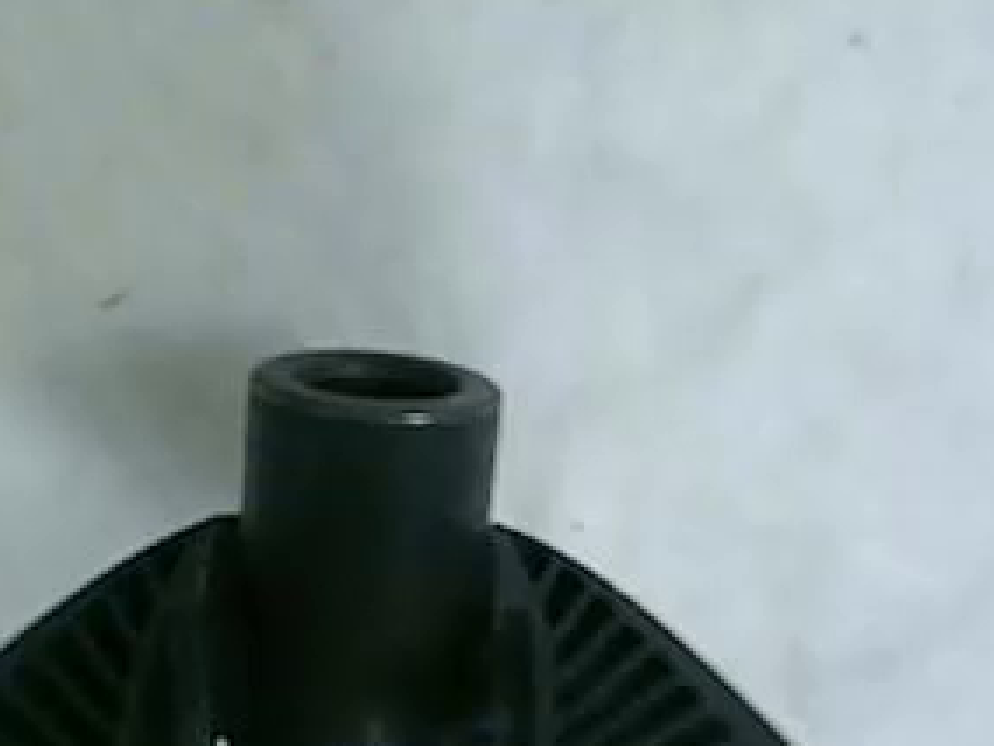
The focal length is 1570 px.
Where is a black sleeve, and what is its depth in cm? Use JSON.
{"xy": [369, 558], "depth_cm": 11.7}
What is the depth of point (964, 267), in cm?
13.9
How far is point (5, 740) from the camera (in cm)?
10.2
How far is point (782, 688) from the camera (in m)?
0.152
